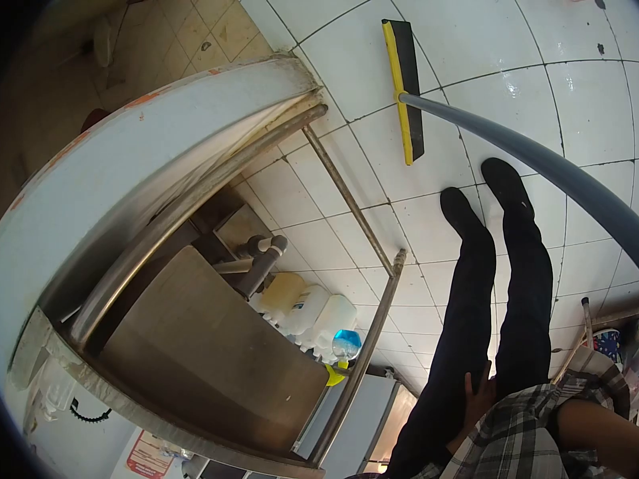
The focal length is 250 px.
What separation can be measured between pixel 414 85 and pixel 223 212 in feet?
3.528

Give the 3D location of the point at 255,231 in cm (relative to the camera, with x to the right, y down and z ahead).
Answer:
(-33.1, -3.9, 124.1)

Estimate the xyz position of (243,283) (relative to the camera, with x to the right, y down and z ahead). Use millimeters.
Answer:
(-240, 136, 739)

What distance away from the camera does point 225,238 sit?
109.8 cm

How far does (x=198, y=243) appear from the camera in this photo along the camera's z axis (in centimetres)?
135.4

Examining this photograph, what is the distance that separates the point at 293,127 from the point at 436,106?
0.342 meters

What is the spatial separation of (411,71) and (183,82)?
52.0cm

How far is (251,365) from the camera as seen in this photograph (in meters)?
0.448

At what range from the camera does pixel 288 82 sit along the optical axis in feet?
1.742

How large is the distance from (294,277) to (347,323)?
16.20 inches

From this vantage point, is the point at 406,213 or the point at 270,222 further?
the point at 270,222

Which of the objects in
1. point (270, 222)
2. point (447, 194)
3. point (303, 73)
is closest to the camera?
point (303, 73)

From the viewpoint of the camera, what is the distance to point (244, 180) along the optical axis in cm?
107.9

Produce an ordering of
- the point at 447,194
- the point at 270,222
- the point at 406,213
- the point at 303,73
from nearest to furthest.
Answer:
the point at 303,73, the point at 447,194, the point at 406,213, the point at 270,222

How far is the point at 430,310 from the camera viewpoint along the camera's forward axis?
1249 mm

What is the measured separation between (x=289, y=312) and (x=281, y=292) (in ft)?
0.455

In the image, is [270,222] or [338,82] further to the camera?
[270,222]

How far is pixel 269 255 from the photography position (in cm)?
80.4

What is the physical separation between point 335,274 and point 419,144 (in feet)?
2.691

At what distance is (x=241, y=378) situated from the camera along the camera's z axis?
42.5 centimetres

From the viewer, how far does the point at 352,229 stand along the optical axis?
38.72 inches

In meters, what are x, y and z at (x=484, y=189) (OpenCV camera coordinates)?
(0.469, -0.146, 0.578)
